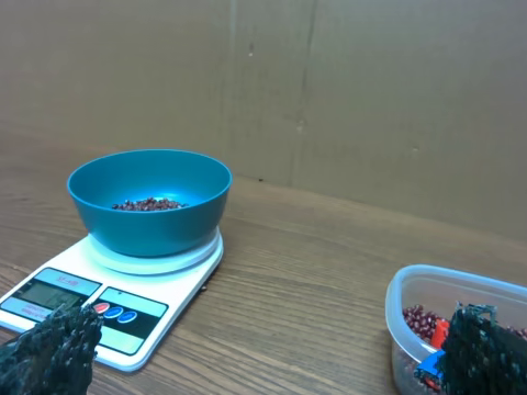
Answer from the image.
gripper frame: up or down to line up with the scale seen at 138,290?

Down.

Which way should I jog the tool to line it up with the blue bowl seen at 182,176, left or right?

Left.

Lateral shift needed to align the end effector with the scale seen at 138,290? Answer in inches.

Left: 5.2 in.

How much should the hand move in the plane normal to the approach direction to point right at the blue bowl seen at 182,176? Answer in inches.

Left: 4.9 in / down: 3.9 in.

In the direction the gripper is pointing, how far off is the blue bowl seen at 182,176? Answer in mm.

360 mm.

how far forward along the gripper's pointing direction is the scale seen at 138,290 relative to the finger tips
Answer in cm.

20.0 cm.

